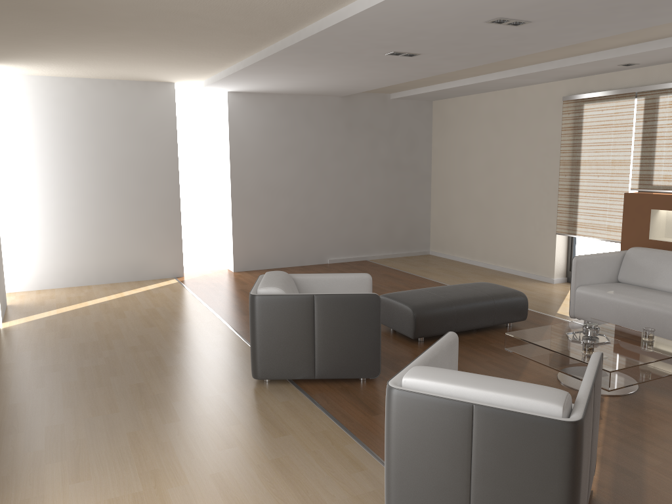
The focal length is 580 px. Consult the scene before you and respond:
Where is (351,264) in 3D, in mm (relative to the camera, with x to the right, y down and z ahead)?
(236, 186, 8917)

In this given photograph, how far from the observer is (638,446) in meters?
3.20

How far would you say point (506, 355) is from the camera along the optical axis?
470 cm

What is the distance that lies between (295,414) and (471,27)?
2.97 meters

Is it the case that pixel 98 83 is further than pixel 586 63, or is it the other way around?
pixel 98 83

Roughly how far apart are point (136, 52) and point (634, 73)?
5.11 meters

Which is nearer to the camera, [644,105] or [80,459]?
[80,459]

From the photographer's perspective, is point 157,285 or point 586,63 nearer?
point 586,63

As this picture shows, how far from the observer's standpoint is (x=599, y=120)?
21.7 feet

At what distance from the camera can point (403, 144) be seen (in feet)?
30.5

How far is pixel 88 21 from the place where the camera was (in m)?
4.29

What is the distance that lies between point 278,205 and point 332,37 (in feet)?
13.6

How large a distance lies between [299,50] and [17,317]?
393 cm

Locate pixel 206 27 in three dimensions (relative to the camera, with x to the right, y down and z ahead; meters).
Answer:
(-1.01, -1.74, 4.53)

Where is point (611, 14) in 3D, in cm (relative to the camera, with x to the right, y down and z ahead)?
(182, -158, 386)

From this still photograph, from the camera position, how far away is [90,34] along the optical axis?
473cm

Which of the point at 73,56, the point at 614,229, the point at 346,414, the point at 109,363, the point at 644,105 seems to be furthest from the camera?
the point at 614,229

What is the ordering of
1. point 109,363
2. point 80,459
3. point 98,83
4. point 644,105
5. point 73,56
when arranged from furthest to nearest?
point 98,83 > point 644,105 > point 73,56 > point 109,363 > point 80,459

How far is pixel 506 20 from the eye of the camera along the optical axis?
4032 millimetres

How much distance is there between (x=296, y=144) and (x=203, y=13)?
441cm

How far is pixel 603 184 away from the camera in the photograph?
6.63m

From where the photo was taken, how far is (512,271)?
8.05 meters

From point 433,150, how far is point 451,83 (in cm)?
189
